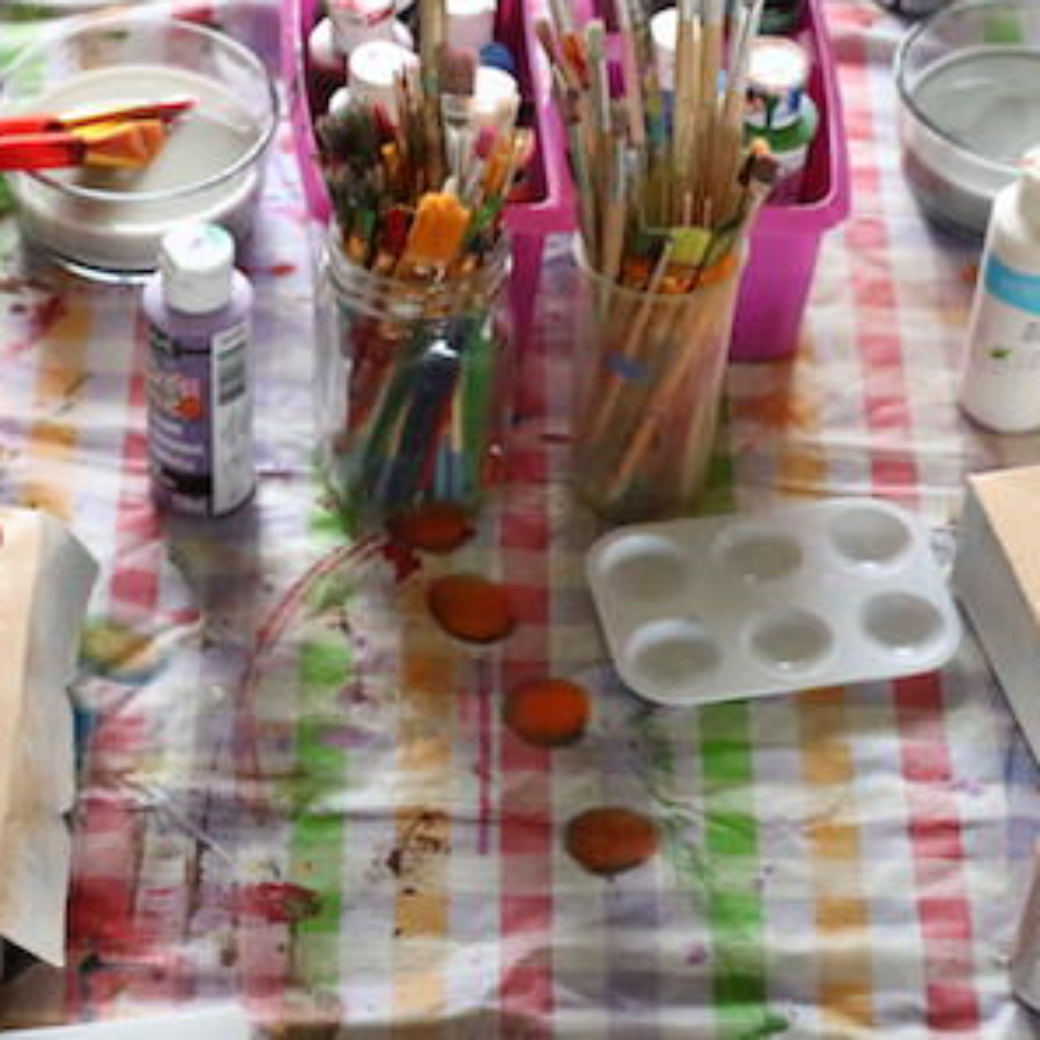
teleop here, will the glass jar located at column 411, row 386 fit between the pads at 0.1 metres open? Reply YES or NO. YES
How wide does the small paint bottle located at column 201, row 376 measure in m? about 0.04 metres
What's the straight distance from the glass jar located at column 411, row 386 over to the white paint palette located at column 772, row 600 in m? about 0.15 metres
